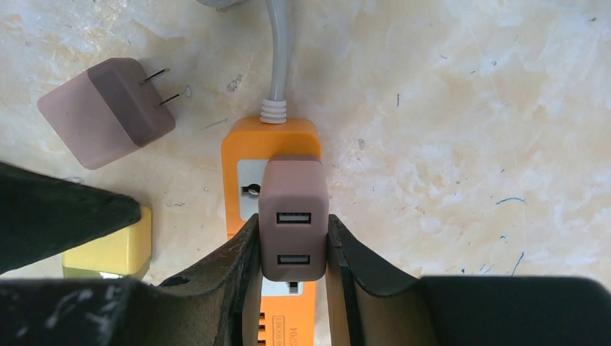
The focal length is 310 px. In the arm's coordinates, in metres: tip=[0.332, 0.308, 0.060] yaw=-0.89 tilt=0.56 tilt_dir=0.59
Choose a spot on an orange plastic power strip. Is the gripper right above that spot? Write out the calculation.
Orange plastic power strip: at (257, 140)
Going straight down, the gripper lands at: (297, 218)
Error right in the picture ≈ -0.019 m
Error up in the picture ≈ 0.036 m
Picture right, in the arm's axes = (cos(yaw), sin(yaw)) = (cos(-0.89), sin(-0.89)) = (0.629, -0.777)
Picture up, in the arm's axes = (-sin(yaw), cos(yaw)) = (0.777, 0.629)
Move = error right × picture right + error up × picture up = -0.019 × (0.629, -0.777) + 0.036 × (0.777, 0.629) = (0.016, 0.037) m
Goal = tip + move = (0.332, 0.308) + (0.016, 0.037) = (0.348, 0.345) m
Length of the move = √(0.016² + 0.037²) = 0.040 m
Lined up (within 0.02 m)? 0.040 ≥ 0.02, so no
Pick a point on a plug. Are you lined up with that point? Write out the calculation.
Plug: at (293, 197)
Going straight down, the gripper lands at: (297, 218)
Error right in the picture ≈ -0.003 m
Error up in the picture ≈ 0.024 m
Picture right, in the arm's axes = (cos(yaw), sin(yaw)) = (cos(-0.89), sin(-0.89)) = (0.629, -0.777)
Picture up, in the arm's axes = (-sin(yaw), cos(yaw)) = (0.777, 0.629)
Move = error right × picture right + error up × picture up = -0.003 × (0.629, -0.777) + 0.024 × (0.777, 0.629) = (0.017, 0.017) m
Goal = tip + move = (0.332, 0.308) + (0.017, 0.017) = (0.349, 0.325) m
Length of the move = √(0.017² + 0.017²) = 0.024 m
Lined up (within 0.02 m)? 0.024 ≥ 0.02, so no
